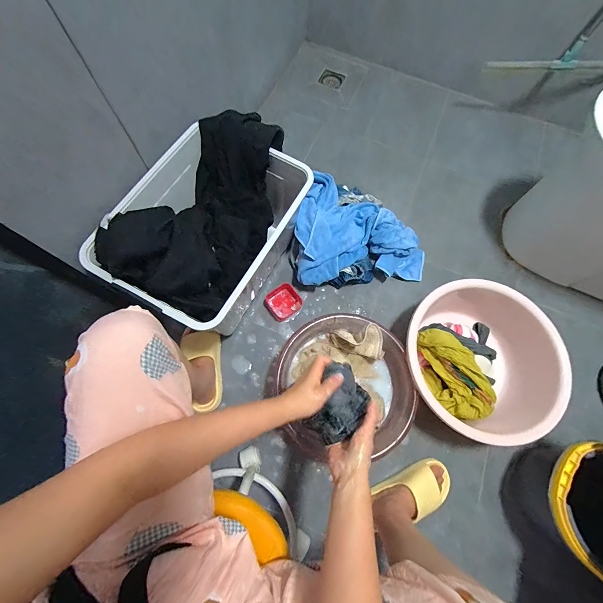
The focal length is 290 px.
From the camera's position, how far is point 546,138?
1.015 meters

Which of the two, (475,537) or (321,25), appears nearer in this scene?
(475,537)

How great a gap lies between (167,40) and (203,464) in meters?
0.746

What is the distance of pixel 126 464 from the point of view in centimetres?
29.7

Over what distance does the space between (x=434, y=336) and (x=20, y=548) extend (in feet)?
2.537

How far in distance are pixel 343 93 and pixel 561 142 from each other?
0.782m

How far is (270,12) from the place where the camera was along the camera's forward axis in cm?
84.4

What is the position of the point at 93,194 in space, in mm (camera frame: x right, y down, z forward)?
(-396, -203, 547)

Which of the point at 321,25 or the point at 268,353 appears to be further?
the point at 321,25

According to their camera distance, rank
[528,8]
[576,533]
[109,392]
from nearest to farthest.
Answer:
[109,392] < [576,533] < [528,8]

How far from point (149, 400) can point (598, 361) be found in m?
1.159

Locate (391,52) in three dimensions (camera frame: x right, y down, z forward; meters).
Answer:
(0.337, -0.928, 1.071)

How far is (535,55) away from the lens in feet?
2.998

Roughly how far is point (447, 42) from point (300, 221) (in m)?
0.873

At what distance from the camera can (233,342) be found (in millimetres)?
811

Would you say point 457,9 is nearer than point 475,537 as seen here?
No

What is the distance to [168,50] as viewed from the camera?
22.37 inches

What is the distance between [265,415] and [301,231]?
0.528 meters

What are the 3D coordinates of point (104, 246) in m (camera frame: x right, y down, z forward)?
(-0.378, -0.105, 0.552)

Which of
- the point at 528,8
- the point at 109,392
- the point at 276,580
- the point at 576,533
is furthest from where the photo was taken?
the point at 528,8

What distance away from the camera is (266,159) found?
670 millimetres

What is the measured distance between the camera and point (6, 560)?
204mm

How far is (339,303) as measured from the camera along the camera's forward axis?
870 mm
